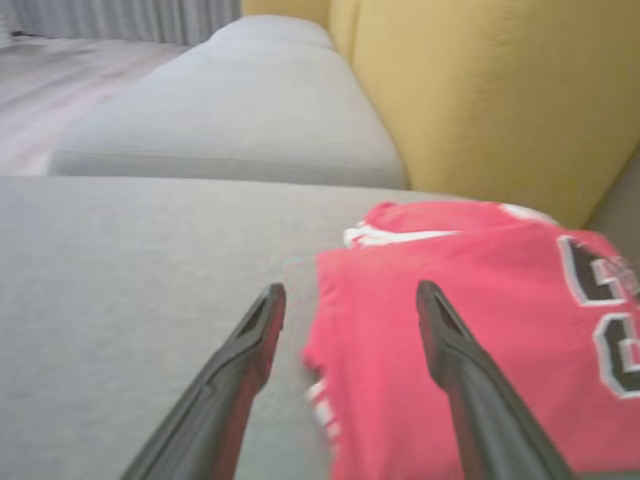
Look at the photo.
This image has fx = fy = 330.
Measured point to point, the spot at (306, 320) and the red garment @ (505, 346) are 11.0 cm apart.
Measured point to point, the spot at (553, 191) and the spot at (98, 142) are 67.4 cm apart.
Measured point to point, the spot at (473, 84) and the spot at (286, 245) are 35.0 cm apart.
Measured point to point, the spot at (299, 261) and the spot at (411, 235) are 8.3 cm apart.
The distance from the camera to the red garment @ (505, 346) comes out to 15.1 cm.
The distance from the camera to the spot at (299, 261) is 24.4 cm.
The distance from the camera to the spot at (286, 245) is 25.8 cm.
